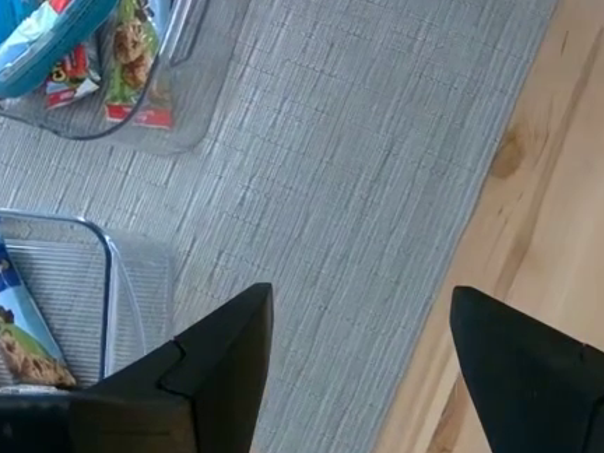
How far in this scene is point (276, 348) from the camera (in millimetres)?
300

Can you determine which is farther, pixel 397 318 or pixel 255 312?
pixel 397 318

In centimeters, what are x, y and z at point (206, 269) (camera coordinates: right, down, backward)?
(-6.3, 2.9, -30.7)

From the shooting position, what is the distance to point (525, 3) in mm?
288

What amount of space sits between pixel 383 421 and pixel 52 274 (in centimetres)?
24.4

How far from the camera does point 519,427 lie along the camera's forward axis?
0.246 feet

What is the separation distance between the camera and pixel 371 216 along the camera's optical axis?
29.5cm

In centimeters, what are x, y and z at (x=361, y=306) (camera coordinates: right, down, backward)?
(3.9, 5.2, -29.4)

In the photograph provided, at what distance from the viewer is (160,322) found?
1.014 feet

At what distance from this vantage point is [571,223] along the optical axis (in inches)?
11.01

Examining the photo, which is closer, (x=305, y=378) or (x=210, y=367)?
(x=210, y=367)

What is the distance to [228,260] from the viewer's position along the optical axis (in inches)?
12.02

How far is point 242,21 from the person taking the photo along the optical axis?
310mm

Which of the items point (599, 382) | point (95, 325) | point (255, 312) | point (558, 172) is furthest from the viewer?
point (95, 325)

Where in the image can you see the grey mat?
[340,157]

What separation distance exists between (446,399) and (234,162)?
0.21 m

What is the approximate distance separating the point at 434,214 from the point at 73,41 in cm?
25.1

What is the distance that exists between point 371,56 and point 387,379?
0.698 ft
